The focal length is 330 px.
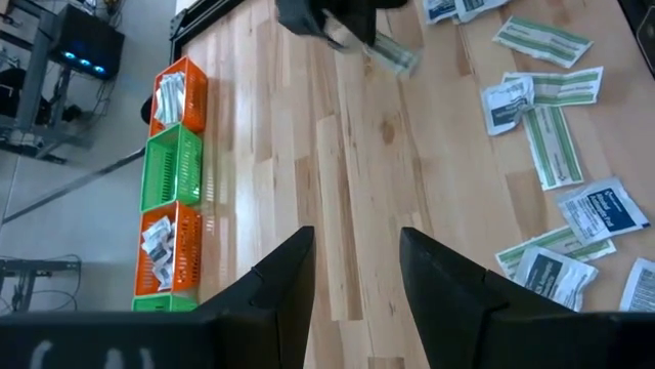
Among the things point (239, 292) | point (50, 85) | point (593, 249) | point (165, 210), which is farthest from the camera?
point (50, 85)

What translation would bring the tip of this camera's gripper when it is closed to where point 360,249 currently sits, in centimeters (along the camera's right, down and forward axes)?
(2.8, 5.7, 29.8)

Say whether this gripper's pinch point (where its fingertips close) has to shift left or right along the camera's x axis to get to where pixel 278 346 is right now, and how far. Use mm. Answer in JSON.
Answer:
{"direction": "left", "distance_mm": 19}

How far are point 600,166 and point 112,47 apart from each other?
392.2cm

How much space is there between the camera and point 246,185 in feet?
1.80

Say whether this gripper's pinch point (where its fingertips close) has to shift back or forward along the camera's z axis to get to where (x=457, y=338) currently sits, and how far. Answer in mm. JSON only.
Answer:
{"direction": "back", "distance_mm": 41}

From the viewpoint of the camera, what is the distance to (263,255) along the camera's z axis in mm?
493

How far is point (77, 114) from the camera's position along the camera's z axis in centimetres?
345.8

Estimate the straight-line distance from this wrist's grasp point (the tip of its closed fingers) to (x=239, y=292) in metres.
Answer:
0.05

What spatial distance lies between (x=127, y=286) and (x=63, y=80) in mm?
2422

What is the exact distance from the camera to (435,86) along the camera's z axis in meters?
0.40

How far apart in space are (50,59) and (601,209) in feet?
13.16

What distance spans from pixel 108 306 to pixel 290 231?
2.48 m

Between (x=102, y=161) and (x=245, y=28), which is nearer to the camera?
(x=245, y=28)

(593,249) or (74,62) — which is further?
(74,62)

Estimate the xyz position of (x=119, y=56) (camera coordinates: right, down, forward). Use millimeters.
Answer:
(-2053, -1271, 3203)

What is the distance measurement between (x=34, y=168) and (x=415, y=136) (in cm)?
485.6

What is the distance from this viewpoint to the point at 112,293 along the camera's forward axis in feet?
7.59

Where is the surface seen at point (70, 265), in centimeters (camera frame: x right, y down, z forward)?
(-213.1, 64.5, 269.3)

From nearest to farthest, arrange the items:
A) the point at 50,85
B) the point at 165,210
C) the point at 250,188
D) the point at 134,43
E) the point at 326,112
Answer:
the point at 326,112, the point at 250,188, the point at 165,210, the point at 134,43, the point at 50,85

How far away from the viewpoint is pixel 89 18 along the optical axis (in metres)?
3.00

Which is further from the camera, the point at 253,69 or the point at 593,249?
the point at 253,69

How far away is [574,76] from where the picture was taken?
31.8 cm

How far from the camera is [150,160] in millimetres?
644

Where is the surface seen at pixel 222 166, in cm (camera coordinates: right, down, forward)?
(-19.2, -3.7, 59.4)

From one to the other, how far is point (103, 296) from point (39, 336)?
293.1 cm

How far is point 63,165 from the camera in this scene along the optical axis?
3343 mm
